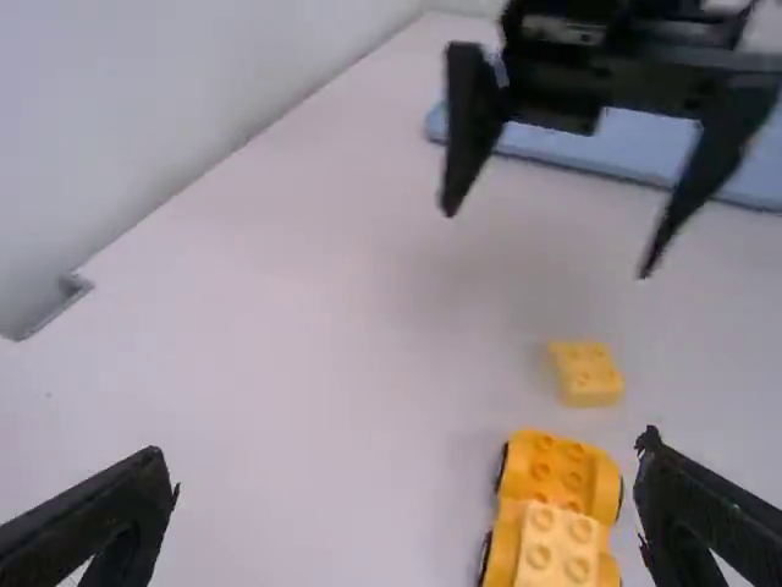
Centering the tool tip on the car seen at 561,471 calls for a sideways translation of 0.08 meters right.
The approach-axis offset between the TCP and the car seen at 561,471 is 0.11 meters.
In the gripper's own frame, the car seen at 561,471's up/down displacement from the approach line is 0.12 meters down.
